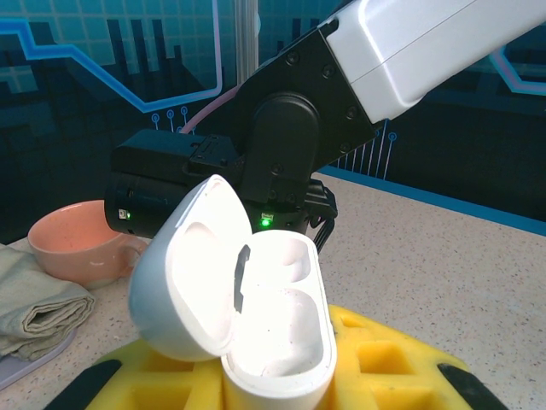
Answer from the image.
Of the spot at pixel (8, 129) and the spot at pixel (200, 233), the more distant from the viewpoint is the spot at pixel (8, 129).
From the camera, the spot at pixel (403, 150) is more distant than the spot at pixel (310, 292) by 0.598 m.
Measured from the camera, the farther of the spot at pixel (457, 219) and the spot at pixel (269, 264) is the spot at pixel (457, 219).
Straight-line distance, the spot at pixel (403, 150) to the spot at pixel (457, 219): 0.180 m.
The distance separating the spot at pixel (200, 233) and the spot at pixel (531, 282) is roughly 0.514 m.
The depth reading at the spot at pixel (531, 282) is 0.430 m.
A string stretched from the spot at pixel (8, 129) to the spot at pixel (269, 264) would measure 0.535 m.
